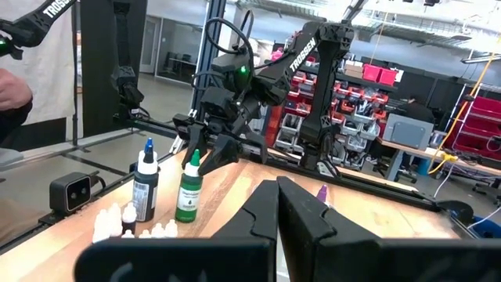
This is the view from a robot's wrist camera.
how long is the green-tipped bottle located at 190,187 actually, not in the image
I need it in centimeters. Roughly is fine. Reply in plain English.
The longest side of the green-tipped bottle located at 190,187 is approximately 12 centimetres.

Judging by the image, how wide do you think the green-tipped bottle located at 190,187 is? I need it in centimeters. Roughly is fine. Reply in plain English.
The real width of the green-tipped bottle located at 190,187 is roughly 3 centimetres.

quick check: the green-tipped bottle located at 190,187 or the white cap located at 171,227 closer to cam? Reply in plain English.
Between the green-tipped bottle located at 190,187 and the white cap located at 171,227, the one more in the foreground is the white cap.

